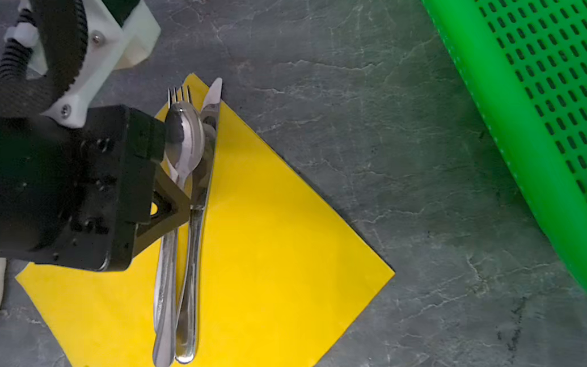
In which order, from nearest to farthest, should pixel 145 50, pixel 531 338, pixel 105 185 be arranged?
pixel 105 185 → pixel 145 50 → pixel 531 338

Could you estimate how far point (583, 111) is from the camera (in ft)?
0.790

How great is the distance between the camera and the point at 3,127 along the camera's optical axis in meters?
0.133

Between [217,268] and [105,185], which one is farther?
[217,268]

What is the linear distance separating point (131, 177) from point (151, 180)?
11 millimetres

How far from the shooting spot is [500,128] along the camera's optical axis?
0.158m

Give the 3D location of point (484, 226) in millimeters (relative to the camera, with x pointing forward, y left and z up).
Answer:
(241, -112, -24)

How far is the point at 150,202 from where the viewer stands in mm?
165

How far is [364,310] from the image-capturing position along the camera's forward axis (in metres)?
0.242

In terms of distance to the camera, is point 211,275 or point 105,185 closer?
point 105,185

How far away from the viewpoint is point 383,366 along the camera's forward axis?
235 mm

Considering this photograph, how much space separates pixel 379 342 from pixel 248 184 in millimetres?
125

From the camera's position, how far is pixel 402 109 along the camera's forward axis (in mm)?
261

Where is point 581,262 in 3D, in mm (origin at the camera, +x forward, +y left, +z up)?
(146, -101, -26)

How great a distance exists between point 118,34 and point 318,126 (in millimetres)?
137

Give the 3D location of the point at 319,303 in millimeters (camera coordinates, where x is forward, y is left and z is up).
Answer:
(245, -15, -70)

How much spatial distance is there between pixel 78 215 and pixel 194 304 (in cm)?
12.1

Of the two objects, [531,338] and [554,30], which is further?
[554,30]

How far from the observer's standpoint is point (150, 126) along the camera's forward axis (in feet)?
0.539

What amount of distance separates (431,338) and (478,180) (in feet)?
0.307

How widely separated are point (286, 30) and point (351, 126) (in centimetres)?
8.6

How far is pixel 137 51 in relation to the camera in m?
0.204

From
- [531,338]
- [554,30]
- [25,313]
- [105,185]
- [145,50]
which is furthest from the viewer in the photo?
[25,313]
